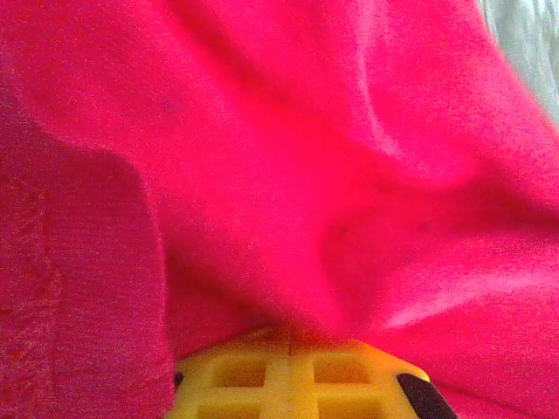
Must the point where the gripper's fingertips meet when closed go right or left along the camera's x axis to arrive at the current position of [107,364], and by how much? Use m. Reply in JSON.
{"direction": "left", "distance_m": 0.031}

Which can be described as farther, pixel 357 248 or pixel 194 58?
pixel 357 248

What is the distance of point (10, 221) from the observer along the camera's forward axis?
0.056 meters

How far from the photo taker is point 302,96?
0.088m

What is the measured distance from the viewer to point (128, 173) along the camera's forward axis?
0.203ft

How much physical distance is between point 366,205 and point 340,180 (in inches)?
0.46

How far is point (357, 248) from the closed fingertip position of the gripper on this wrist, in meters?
0.031

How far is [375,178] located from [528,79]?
7.03 inches

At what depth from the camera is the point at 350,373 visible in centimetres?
7.1

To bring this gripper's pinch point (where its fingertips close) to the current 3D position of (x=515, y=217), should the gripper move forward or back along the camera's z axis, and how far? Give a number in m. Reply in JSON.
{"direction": "forward", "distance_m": 0.028}

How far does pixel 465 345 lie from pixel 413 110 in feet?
0.246

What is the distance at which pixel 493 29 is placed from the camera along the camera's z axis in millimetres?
167

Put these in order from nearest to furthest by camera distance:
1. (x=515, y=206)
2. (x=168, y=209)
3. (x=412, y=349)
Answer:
(x=168, y=209)
(x=412, y=349)
(x=515, y=206)

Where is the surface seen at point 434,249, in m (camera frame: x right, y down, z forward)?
(0.047, 0.012, 0.106)

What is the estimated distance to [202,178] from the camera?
0.236 ft

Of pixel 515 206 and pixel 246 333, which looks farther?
pixel 515 206

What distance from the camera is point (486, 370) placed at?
10.3 cm

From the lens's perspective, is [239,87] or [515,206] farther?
[515,206]

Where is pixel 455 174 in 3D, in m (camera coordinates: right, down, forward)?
(0.056, -0.012, 0.112)

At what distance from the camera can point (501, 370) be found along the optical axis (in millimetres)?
104

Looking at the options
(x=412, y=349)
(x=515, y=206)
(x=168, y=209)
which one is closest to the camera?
(x=168, y=209)

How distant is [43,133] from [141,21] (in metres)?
0.029

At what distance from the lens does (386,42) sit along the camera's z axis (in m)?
0.112

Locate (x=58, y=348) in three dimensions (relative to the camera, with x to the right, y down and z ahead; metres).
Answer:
(-0.037, 0.023, 0.056)

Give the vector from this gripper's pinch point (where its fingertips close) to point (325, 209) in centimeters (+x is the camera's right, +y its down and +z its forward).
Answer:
(1.0, -3.5, 0.2)

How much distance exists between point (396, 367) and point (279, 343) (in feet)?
0.080

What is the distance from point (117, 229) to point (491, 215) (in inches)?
4.59
